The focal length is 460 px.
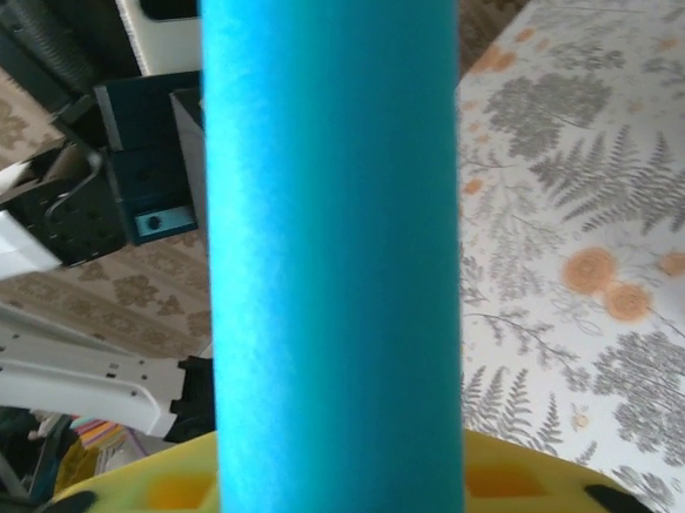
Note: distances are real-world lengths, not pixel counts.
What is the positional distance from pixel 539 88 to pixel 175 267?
58.0 cm

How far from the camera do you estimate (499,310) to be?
0.406 metres

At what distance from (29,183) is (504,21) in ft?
2.161

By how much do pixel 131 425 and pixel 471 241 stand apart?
0.376 metres

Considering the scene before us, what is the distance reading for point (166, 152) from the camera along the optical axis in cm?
17.6

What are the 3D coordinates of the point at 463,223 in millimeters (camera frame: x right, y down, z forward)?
(129, -35, 492)

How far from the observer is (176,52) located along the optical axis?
0.167 meters

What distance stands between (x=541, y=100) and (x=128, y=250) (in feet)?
1.993

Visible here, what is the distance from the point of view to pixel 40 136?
1.953ft

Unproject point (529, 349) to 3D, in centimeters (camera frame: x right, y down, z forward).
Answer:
(15.0, 7.4, 36.8)

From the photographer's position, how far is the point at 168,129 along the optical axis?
17.2cm

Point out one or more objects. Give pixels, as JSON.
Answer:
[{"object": "blue band", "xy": [335, 251]}]

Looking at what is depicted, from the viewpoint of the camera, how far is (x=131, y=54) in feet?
0.704

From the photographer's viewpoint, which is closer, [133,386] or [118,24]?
[118,24]

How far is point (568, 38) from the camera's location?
0.512 metres

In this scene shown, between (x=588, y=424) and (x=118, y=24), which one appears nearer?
(x=118, y=24)

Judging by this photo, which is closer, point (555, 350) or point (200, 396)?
point (555, 350)

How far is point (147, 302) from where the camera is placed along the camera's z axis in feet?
2.502
